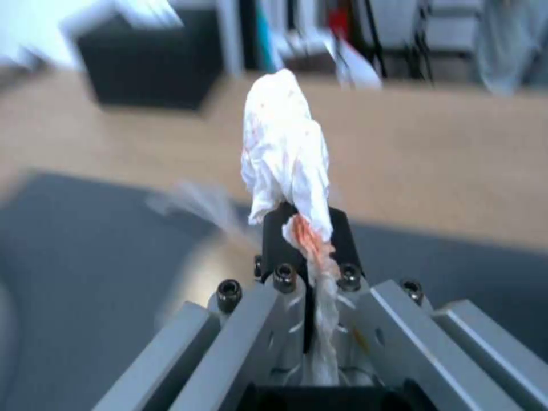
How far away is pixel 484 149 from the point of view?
1.110ft

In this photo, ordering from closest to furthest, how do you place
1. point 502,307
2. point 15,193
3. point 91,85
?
point 502,307 → point 15,193 → point 91,85

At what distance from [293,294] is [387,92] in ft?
1.327

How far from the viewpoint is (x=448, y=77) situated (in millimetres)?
2052

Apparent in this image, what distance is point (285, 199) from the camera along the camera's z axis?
0.136 meters

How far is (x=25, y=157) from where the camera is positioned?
390 millimetres

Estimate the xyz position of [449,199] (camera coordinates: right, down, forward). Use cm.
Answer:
(18.7, -0.4, 29.3)

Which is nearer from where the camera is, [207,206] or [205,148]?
[207,206]

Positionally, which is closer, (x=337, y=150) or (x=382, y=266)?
(x=382, y=266)

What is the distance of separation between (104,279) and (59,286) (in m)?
0.042

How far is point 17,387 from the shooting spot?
0.212 meters

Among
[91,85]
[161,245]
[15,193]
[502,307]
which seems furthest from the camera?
[91,85]

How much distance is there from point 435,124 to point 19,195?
21.24 inches

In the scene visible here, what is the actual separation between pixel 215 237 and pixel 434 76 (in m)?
2.326

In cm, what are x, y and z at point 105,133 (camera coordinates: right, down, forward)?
(-25.4, -8.1, 41.5)

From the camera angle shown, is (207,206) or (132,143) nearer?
(207,206)

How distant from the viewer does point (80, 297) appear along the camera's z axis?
252 millimetres

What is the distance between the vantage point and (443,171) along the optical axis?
1.046 feet

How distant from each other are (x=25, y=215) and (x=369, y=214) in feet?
1.269

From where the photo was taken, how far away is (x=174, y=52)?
38.3cm

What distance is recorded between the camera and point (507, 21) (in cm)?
94.0

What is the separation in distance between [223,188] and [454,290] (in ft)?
0.791

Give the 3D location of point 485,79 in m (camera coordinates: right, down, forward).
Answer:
(0.796, -0.354, 1.032)
